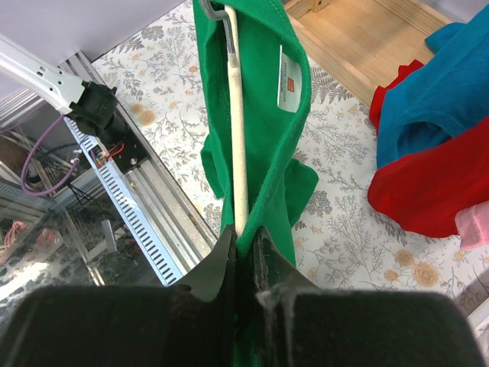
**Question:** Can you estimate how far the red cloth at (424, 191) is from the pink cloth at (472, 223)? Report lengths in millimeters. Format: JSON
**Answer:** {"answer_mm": 71}

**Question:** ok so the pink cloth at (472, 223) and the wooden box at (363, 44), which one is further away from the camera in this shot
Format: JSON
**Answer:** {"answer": "wooden box"}

